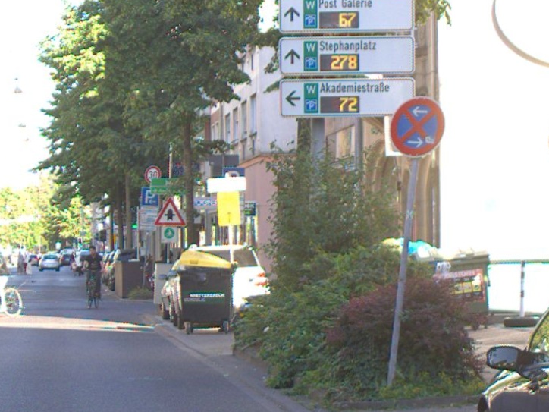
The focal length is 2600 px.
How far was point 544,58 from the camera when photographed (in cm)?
4774

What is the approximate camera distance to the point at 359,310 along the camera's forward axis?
28442mm

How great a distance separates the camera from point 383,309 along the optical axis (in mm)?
25570

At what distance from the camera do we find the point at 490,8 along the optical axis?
4767 centimetres

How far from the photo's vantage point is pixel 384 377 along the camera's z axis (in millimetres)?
25102

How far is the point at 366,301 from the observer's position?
2594cm
